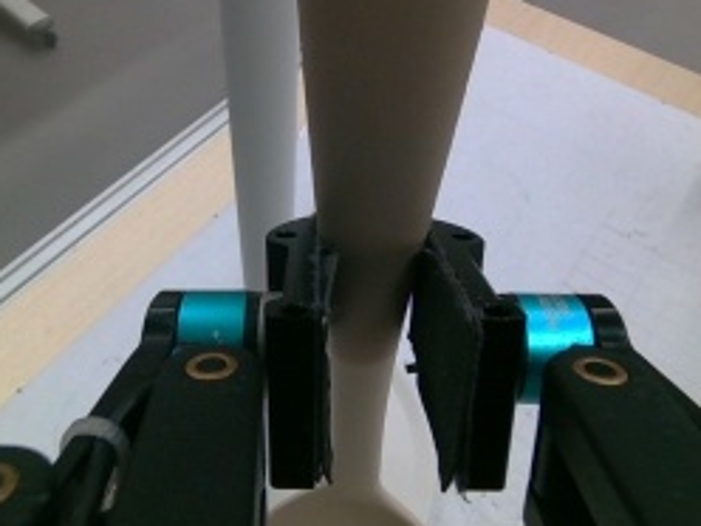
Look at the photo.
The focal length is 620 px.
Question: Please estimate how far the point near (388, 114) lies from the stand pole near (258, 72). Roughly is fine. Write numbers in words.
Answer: eighty-one millimetres

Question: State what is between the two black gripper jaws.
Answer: A pale, upright pole is between the two black gripper jaws.

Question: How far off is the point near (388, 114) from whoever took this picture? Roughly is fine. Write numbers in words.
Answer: seventy-six millimetres

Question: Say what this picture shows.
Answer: The picture shows a black robotic gripper with blue metallic parts closed around a pale upright pole above a white surface.

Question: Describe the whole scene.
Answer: A black gripper with shiny blue joints reaches in from the bottom of the view, with its two jaws on either side of a pale upright pole. Another white pole stands behind it to the left. The white surface below has light wood-coloured edging, and a grey area lies beyond it.

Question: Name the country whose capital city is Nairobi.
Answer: Nairobi is the capital city of Kenya.

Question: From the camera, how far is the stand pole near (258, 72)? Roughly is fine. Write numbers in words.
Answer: one hundred forty-six millimetres

